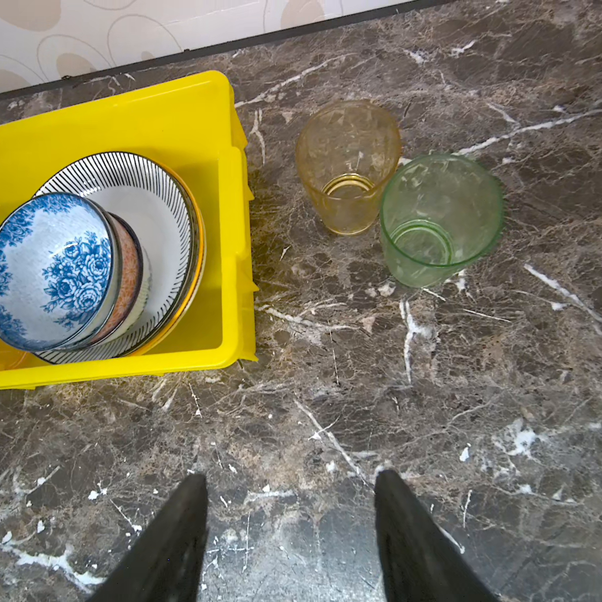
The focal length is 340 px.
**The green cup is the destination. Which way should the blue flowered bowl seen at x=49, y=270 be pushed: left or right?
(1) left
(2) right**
(2) right

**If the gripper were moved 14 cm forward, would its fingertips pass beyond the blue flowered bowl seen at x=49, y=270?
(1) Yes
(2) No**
(2) No

